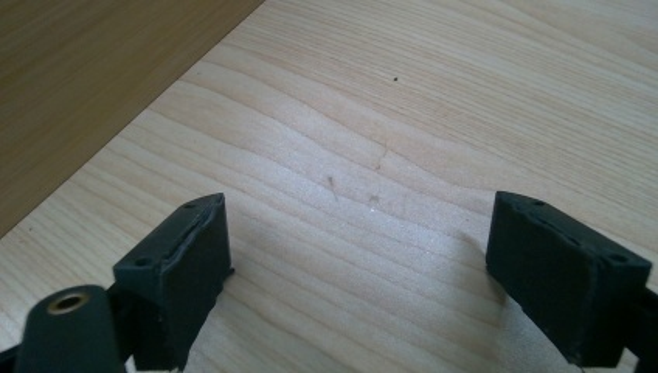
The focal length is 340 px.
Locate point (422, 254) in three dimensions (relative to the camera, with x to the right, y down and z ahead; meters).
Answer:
(0.029, 0.020, 0.103)

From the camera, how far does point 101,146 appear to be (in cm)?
12.1

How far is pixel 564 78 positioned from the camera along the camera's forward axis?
14.0cm

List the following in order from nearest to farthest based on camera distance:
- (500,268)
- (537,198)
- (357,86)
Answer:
(500,268) → (537,198) → (357,86)

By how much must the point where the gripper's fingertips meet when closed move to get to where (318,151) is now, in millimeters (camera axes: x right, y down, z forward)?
(-12, -21, 9)

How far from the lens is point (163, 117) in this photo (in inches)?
5.06

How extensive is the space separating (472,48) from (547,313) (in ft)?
0.390

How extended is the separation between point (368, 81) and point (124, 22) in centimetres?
8.9

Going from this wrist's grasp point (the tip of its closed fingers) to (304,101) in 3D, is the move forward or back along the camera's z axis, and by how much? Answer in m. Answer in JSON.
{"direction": "forward", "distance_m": 0.020}

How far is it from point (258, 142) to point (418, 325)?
0.080 m

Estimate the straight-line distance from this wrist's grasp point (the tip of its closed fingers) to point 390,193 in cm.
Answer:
1.4

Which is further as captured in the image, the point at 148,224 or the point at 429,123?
the point at 429,123

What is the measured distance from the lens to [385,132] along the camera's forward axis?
0.126 meters

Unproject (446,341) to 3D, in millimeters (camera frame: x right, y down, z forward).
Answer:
(32, 42, 91)

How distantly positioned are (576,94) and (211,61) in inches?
5.97

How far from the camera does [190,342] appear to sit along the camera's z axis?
6.7 centimetres

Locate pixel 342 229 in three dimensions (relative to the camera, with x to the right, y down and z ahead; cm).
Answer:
(0.5, 1.3, 10.7)

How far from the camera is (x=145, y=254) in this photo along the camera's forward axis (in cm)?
6.0

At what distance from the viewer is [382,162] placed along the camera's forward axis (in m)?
0.119

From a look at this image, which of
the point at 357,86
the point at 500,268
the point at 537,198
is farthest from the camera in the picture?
the point at 357,86

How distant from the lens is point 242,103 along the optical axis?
13.2 cm

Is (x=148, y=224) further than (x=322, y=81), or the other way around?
(x=322, y=81)

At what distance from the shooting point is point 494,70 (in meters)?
0.142

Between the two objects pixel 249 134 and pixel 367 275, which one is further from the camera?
pixel 249 134

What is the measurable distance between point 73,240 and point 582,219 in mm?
163

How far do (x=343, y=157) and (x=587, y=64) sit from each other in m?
0.117

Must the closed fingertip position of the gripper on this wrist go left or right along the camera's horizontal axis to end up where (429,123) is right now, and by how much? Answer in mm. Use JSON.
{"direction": "right", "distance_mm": 30}
